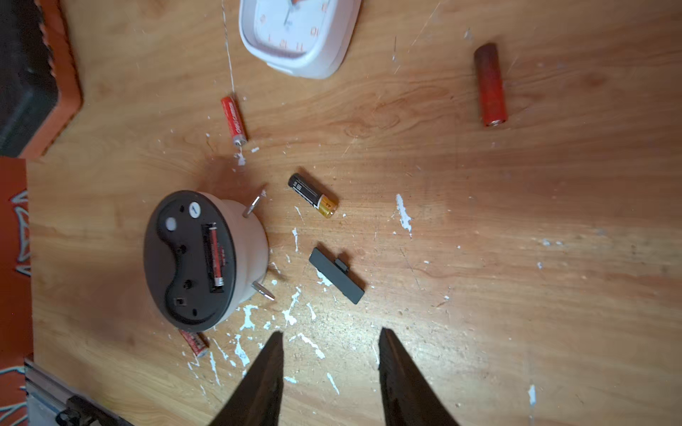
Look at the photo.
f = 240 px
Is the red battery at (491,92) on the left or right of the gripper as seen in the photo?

right

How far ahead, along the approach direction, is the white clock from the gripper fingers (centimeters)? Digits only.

16.7

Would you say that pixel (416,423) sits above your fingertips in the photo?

no

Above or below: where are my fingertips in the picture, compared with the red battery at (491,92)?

below

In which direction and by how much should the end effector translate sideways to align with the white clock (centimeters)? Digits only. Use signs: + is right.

-3.1

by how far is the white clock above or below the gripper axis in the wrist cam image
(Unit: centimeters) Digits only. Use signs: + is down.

-11.8

